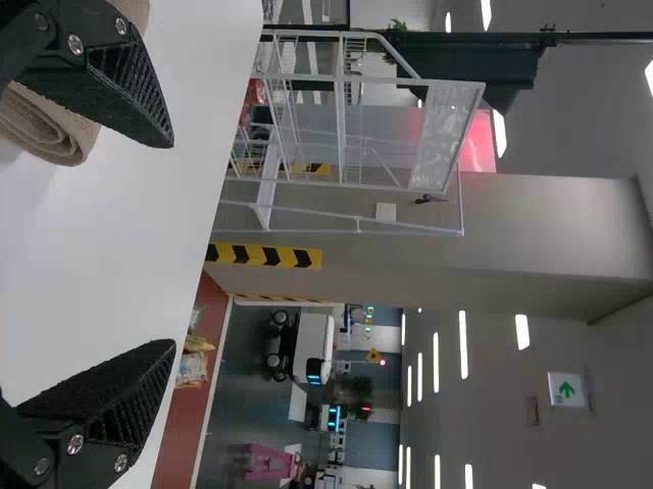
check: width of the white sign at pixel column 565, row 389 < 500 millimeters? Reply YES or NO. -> YES
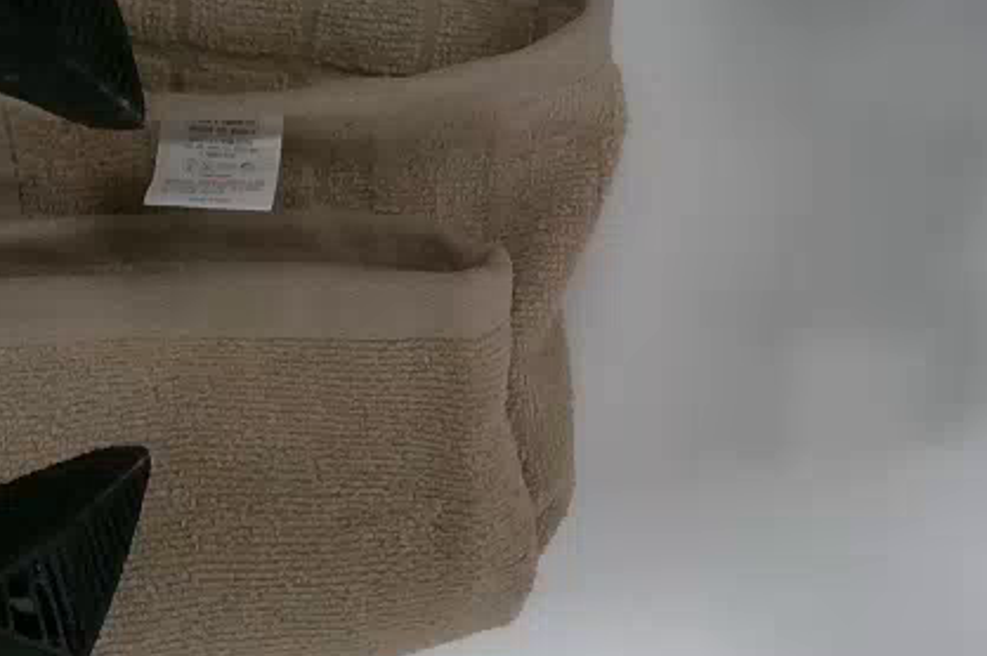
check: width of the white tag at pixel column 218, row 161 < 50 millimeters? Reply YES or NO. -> YES
